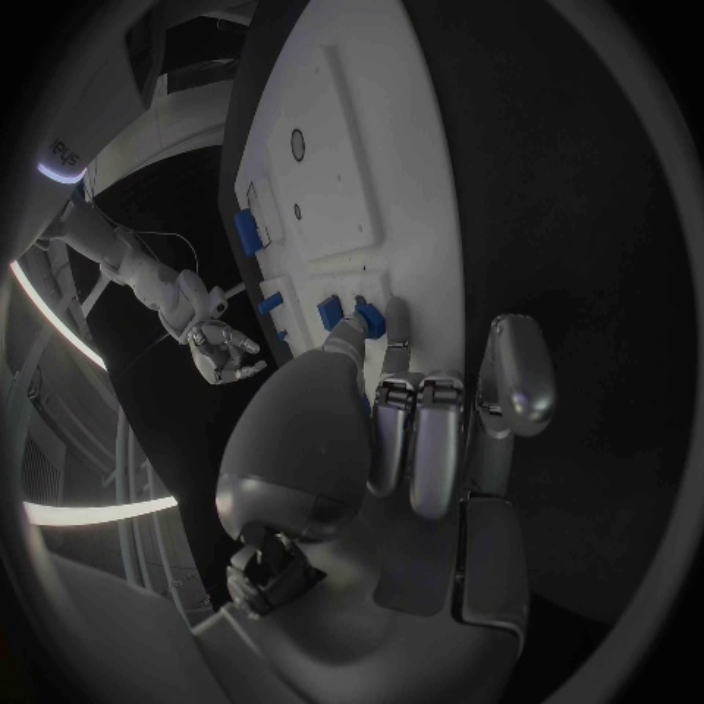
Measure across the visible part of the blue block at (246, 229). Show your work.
Actual span ≈ 5.9 cm
Opposite edges: (241, 211), (254, 252)
Span in the image = √((254 − 241)² + (252 − 211)²) = 43 px
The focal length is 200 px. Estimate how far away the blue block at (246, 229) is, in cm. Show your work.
Depth = focal length × actual span ÷ span in the image = 200 × 5.9 ÷ 43 = 27.4 cm
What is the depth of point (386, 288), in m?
0.13
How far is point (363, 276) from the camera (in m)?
0.14
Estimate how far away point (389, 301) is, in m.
0.13
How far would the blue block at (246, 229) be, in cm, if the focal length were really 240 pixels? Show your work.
Depth = focal length × actual span ÷ span in the image = 240 × 5.9 ÷ 43 = 32.9 cm
